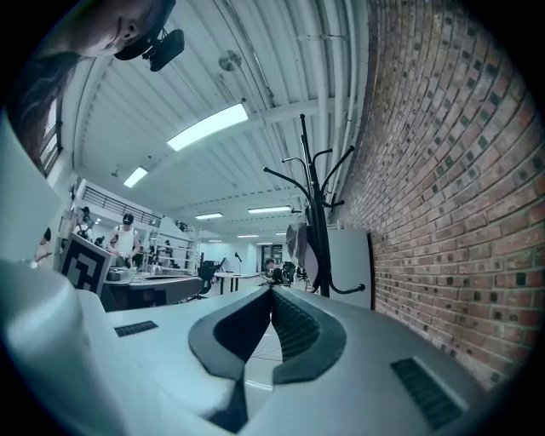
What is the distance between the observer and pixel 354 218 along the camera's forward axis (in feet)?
5.956

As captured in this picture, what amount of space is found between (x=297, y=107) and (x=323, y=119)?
359mm

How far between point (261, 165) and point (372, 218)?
2060 mm

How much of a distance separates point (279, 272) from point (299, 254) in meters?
2.866

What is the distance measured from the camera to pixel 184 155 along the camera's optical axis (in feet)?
6.008

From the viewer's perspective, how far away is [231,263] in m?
4.146

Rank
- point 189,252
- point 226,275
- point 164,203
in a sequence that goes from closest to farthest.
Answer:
point 226,275 → point 164,203 → point 189,252

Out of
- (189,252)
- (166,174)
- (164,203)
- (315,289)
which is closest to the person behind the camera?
(315,289)

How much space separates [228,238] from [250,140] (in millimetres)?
3439

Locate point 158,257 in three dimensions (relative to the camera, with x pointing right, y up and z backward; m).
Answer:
(-3.942, -1.355, -3.487)

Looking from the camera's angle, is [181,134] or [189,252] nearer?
[181,134]

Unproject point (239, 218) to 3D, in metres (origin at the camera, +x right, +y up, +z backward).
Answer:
(-1.179, 0.000, -4.483)

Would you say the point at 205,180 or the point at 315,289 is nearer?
the point at 315,289

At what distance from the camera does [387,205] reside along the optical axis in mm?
923

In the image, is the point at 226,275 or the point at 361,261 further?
the point at 226,275

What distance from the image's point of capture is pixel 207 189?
10.365 ft

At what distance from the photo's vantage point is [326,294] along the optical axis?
39.0 centimetres

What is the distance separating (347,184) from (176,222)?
223.35 inches

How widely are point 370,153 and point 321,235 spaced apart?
1286 millimetres

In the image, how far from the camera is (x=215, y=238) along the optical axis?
4.516 metres

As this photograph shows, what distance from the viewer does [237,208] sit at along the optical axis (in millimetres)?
3908

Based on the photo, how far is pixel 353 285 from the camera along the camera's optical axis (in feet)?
3.686

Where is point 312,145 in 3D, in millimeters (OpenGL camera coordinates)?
(663, 1216, -1915)
